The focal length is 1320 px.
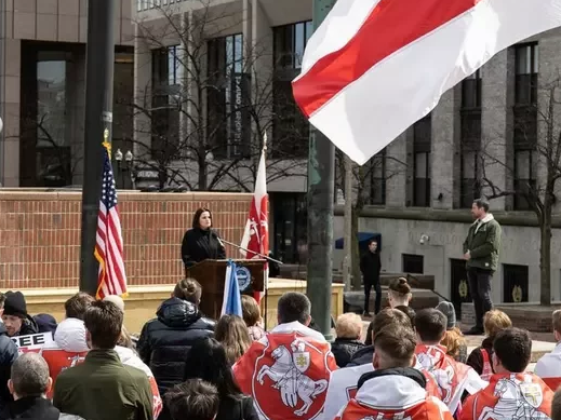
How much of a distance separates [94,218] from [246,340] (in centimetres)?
442

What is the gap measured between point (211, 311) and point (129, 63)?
192 ft

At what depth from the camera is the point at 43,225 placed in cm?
1868

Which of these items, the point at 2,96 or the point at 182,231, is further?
the point at 2,96

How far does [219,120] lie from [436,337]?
41641mm

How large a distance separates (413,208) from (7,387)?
126 feet

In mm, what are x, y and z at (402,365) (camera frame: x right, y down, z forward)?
(587, 750, 6435)

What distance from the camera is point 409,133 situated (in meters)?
46.3

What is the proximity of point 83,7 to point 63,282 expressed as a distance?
52494 millimetres

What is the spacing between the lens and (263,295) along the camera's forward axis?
18.1 metres

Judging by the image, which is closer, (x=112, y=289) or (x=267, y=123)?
(x=112, y=289)

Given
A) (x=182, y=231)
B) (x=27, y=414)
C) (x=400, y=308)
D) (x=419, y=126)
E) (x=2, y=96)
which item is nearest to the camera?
(x=27, y=414)

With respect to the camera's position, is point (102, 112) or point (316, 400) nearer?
point (316, 400)

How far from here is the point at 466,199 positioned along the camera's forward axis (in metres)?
43.8

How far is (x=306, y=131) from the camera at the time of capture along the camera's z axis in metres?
48.0

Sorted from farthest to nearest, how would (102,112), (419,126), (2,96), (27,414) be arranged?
1. (2,96)
2. (419,126)
3. (102,112)
4. (27,414)

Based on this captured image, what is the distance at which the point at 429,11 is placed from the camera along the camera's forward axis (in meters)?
7.52

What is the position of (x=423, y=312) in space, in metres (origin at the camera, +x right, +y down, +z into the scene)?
(0.85, 0.61, 7.94)

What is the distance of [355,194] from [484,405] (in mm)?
40856

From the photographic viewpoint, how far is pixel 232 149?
1970 inches

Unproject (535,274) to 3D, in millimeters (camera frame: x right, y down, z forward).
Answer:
(7600, 1928, 39968)

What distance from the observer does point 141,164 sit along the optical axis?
2016 inches

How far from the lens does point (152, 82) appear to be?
2343 inches
